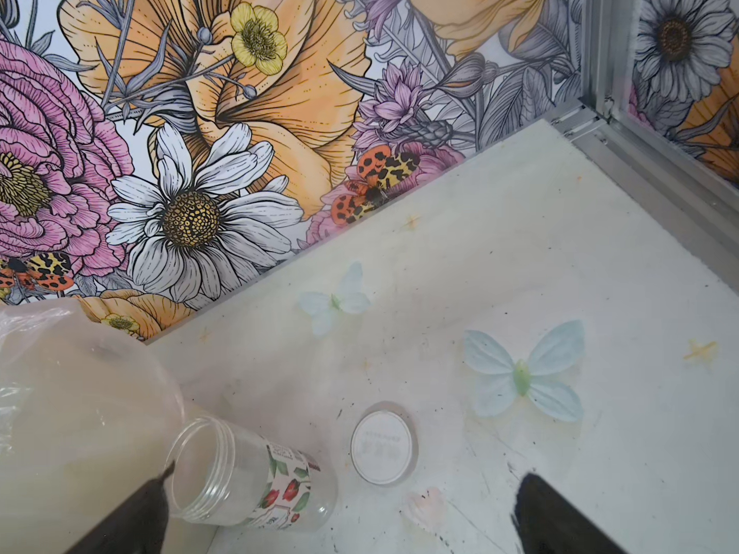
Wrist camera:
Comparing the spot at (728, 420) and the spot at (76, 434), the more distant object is the spot at (728, 420).
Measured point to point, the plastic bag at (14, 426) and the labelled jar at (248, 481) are 14.7 cm apart.
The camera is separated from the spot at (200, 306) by 64.1 cm.
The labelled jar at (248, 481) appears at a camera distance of 23.4 cm.
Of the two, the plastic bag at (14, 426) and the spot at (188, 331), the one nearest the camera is the plastic bag at (14, 426).
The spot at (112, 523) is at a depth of 6.9 cm.
